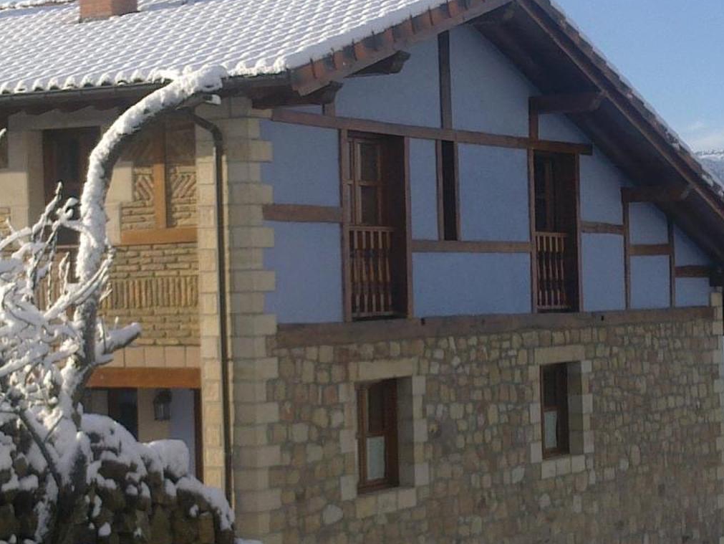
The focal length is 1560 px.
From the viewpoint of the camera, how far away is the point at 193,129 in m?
12.1

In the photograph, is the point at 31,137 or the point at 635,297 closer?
the point at 31,137

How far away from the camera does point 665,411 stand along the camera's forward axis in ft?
57.6

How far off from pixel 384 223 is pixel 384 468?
6.97ft

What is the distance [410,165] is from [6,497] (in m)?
7.69

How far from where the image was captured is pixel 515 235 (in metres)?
15.1

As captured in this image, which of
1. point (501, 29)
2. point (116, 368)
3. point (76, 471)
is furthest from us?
point (501, 29)

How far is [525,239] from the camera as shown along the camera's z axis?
15.2 m

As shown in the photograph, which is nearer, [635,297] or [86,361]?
[86,361]

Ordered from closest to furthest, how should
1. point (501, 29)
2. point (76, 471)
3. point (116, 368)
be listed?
point (76, 471), point (116, 368), point (501, 29)

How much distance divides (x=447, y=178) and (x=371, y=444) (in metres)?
2.57

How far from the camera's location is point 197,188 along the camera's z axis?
12001mm

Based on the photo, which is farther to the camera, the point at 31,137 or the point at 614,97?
the point at 614,97

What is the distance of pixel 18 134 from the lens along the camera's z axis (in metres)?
13.0

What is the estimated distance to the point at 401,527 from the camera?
525 inches

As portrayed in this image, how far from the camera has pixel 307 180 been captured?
40.8ft

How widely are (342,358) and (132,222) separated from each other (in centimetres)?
202

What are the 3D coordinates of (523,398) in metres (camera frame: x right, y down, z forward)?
(1.54, 1.21, 14.98)

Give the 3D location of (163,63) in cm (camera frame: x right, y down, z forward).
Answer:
(-156, -164, 1227)

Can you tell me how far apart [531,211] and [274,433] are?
4.47 meters

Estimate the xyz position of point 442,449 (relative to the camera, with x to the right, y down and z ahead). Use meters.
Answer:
(0.71, 1.57, 13.84)

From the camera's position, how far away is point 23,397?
6.20 meters

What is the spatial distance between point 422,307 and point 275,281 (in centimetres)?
214
